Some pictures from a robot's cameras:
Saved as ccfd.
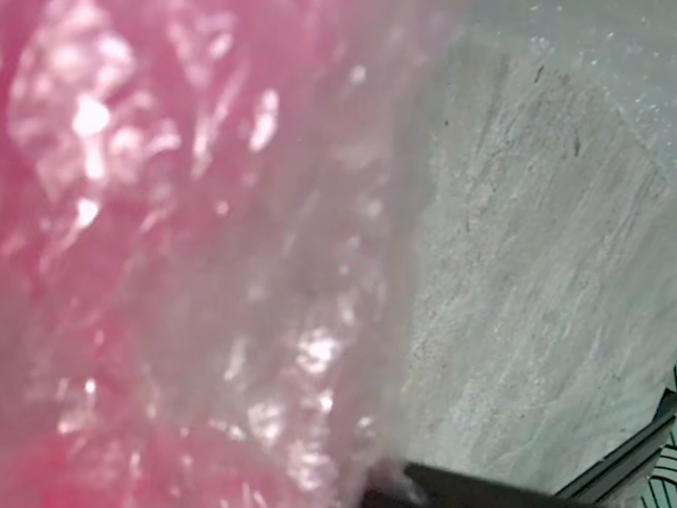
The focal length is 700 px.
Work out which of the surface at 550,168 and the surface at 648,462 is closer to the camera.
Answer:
surface at 550,168
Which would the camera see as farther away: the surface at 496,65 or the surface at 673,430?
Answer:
surface at 673,430
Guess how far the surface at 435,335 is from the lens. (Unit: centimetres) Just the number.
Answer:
29.6
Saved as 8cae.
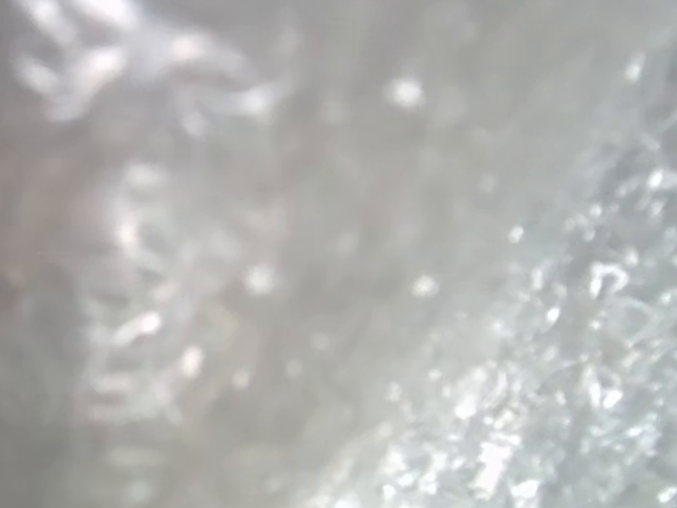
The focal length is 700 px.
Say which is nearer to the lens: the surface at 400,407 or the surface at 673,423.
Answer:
surface at 400,407
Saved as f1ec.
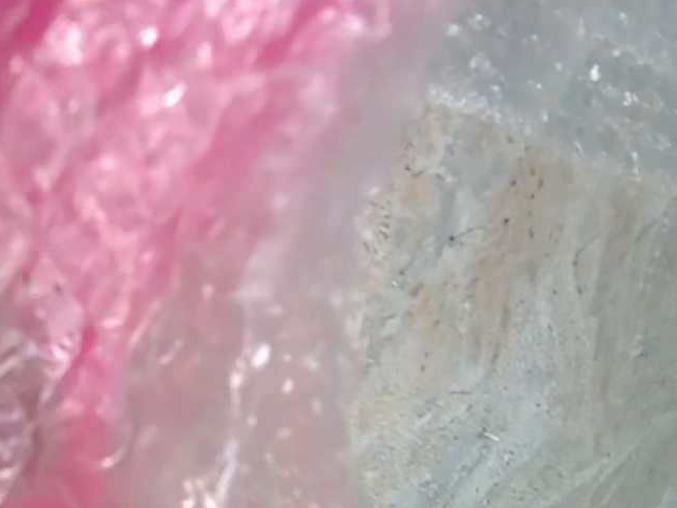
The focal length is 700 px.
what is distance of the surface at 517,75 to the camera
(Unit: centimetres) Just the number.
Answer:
22.6
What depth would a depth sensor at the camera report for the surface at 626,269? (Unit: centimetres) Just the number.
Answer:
30.5
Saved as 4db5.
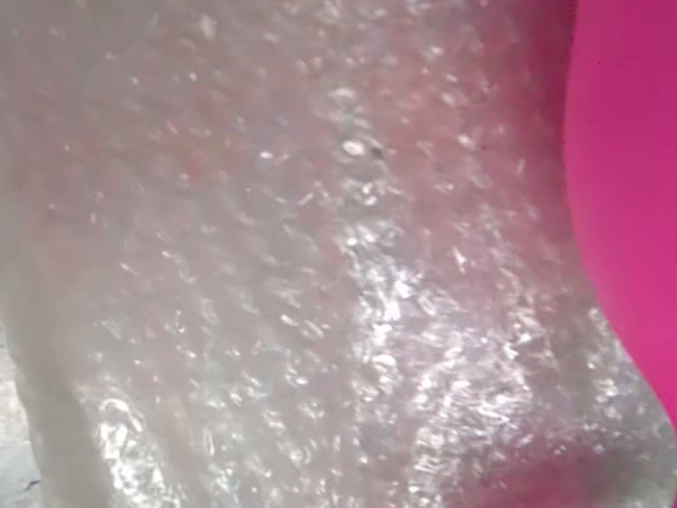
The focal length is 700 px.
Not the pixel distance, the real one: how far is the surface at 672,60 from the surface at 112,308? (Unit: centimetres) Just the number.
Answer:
11.0
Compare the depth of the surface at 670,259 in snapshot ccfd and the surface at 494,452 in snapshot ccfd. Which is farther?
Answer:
surface at 670,259 in snapshot ccfd
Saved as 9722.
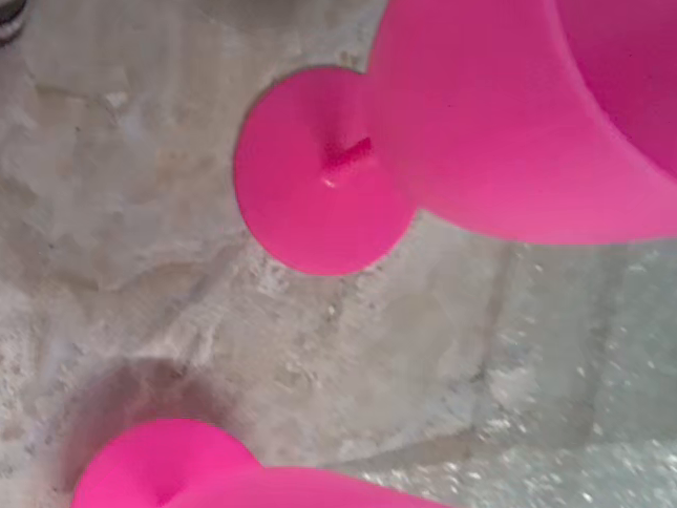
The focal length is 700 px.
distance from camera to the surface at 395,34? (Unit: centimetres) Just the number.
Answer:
17.5
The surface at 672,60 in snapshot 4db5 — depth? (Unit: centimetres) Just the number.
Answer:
14.9
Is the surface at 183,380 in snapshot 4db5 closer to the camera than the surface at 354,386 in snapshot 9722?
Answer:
Yes.
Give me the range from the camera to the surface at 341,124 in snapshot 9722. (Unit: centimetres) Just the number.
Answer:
29.4
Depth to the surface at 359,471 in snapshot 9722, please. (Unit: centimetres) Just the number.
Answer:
28.9
